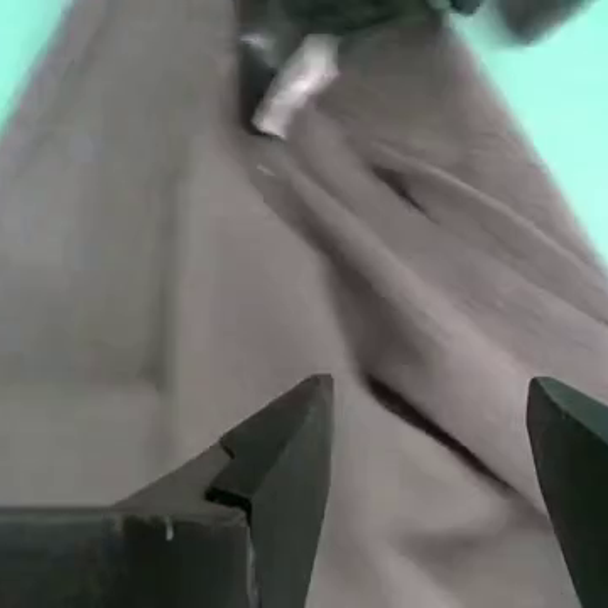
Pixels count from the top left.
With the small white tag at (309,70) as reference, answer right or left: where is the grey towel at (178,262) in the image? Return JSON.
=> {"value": "left"}
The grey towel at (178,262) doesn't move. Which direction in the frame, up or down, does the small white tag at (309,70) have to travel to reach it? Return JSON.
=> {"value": "down"}
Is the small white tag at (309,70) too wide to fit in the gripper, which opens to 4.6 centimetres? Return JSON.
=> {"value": false}
